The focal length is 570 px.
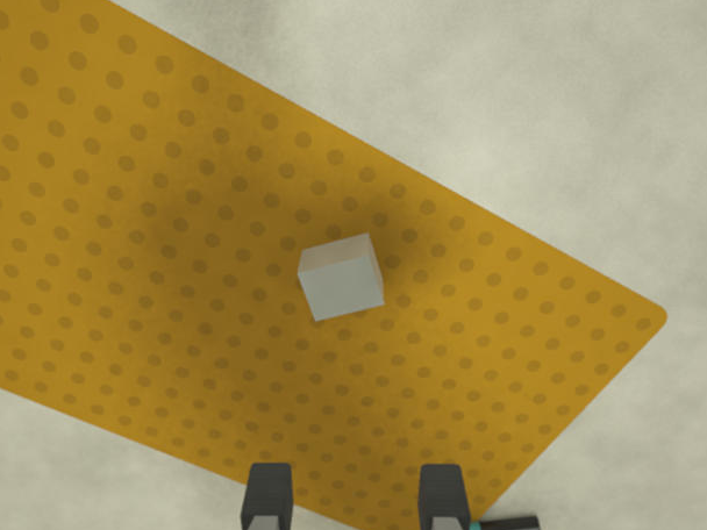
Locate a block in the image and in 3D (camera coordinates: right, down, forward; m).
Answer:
(341,277), at (-0.005, 0.005, 0.239)

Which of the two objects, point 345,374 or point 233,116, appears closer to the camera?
point 233,116

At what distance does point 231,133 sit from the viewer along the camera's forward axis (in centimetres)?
23.6

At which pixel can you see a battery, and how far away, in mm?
(504, 529), 327 mm

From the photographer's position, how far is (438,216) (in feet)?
0.824

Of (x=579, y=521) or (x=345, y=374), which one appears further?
(x=579, y=521)

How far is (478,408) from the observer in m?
0.299

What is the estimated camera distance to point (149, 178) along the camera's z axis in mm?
245

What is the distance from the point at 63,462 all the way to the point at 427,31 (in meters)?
0.296

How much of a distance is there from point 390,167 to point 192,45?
0.092 metres

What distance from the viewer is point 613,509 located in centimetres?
33.1

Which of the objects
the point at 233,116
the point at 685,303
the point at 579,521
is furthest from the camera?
the point at 579,521

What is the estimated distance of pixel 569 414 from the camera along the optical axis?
30.0 centimetres

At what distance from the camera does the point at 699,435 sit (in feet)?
1.001

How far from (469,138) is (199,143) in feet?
0.368

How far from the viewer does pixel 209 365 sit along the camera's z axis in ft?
0.949

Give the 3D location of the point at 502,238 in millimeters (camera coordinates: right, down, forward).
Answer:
(67, -12, 255)

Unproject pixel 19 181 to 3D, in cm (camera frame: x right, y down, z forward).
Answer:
(-14.5, -3.6, 24.7)

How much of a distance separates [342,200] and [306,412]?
12.0 centimetres
